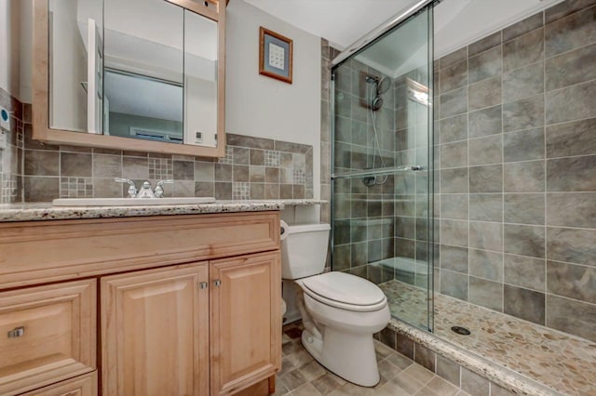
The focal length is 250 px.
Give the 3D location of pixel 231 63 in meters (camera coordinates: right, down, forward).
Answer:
(-0.43, -0.87, 1.59)

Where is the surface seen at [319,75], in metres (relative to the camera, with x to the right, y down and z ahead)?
(0.18, -1.00, 2.01)

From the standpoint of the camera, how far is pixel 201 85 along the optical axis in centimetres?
145

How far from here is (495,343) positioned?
1.43 m

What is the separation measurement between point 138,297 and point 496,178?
2.34 meters

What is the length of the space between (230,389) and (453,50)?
2794mm

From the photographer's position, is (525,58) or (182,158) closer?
(182,158)

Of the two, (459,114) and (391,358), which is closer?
(391,358)

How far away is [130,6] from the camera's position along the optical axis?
1260mm

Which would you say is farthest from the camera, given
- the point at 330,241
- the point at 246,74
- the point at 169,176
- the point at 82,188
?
the point at 330,241

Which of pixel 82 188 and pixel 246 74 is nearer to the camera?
pixel 82 188

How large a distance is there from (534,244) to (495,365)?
3.22 ft

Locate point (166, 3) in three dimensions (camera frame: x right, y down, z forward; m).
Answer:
(-0.72, -1.07, 1.35)

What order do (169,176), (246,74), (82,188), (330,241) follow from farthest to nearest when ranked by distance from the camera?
(330,241), (246,74), (169,176), (82,188)

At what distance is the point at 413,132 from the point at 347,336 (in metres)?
1.32

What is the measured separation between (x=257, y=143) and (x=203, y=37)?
0.68m

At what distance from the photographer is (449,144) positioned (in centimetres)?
214

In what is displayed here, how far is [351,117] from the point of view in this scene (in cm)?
210

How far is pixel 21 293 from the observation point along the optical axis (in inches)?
25.7

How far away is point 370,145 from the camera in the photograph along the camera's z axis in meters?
2.04

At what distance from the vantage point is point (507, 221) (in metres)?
1.81

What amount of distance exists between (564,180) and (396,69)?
130cm

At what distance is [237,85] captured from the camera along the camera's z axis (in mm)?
1614
